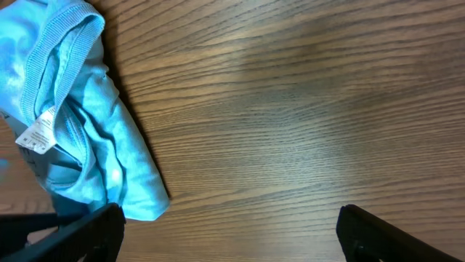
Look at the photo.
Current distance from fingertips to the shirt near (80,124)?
approximately 0.192 meters
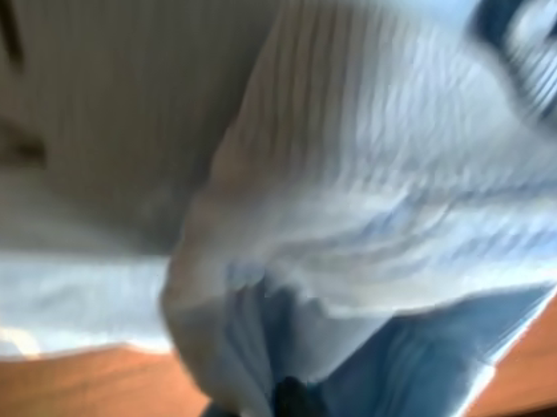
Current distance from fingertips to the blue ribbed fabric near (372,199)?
approximately 0.054 meters
